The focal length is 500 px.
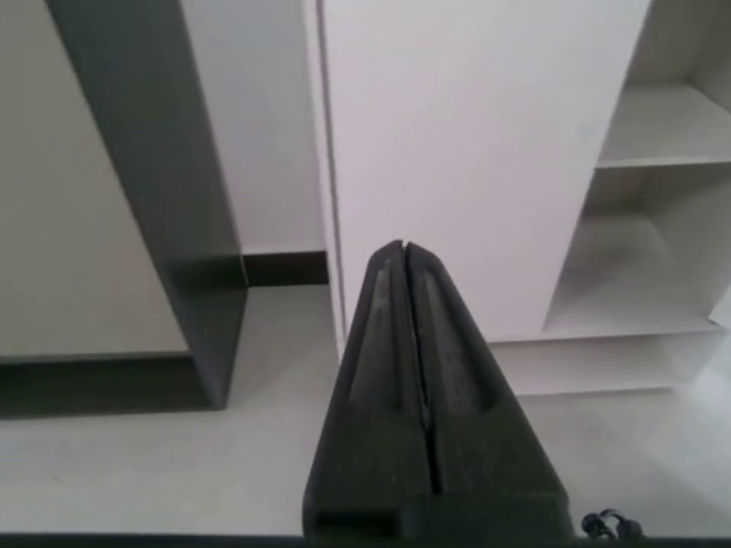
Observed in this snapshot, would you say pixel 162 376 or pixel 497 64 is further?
pixel 162 376

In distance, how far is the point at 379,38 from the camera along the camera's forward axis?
40.2 cm

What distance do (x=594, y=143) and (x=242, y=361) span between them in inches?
23.84

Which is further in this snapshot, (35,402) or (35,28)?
(35,402)

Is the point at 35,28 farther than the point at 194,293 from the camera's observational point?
No

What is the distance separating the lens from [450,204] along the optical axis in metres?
0.511

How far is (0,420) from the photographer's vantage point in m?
0.741

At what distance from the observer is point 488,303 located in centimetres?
61.1

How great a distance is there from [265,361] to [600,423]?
1.710 feet

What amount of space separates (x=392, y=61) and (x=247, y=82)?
14.07 inches

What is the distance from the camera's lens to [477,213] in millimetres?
522

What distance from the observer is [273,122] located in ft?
2.442

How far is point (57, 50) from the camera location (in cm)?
40.0

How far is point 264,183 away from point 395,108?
41.8 cm

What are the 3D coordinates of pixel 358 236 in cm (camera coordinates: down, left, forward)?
(-4.0, 0.8, 53.6)

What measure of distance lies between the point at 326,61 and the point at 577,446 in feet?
1.990

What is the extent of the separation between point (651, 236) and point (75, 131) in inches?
30.55

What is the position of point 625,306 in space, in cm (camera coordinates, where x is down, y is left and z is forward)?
(4.4, -35.2, 67.3)

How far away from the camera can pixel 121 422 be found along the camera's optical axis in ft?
2.418

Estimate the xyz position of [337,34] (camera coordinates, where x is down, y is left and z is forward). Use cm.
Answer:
(-19.3, 2.3, 40.0)

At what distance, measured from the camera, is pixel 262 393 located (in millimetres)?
769
